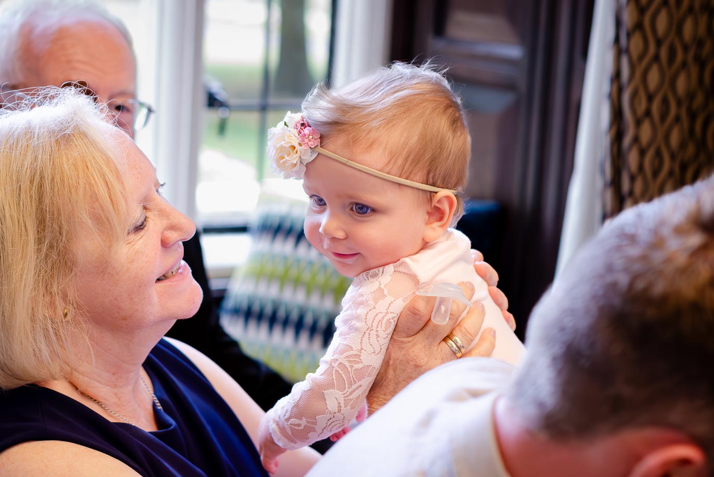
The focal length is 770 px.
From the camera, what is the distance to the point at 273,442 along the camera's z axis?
1.45m

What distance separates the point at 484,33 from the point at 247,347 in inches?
68.4

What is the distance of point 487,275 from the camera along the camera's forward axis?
161cm

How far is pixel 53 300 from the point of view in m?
1.30

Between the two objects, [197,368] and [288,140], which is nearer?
[288,140]

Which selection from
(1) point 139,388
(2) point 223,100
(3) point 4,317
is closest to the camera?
(3) point 4,317

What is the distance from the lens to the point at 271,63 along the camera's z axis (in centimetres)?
390

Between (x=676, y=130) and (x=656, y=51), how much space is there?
31cm

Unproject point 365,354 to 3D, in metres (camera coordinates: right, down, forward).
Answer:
(0.02, 0.20, 1.36)

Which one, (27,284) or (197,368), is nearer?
(27,284)

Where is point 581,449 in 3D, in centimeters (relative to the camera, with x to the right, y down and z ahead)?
(21, 19, 72)

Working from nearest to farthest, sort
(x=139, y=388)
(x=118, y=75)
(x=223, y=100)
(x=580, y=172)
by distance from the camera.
(x=139, y=388) → (x=118, y=75) → (x=580, y=172) → (x=223, y=100)

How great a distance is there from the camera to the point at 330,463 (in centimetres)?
86

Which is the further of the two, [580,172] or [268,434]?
[580,172]

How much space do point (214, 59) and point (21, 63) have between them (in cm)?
170

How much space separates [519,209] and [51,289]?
242 cm

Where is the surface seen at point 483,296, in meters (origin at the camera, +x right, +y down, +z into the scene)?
(0.25, 0.11, 1.52)

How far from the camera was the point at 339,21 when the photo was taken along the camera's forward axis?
13.0 feet

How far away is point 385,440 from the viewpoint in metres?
0.83

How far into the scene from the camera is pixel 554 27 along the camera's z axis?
3144mm

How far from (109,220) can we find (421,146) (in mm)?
571

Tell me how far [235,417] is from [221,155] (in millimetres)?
2358

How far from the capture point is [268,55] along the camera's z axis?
388cm
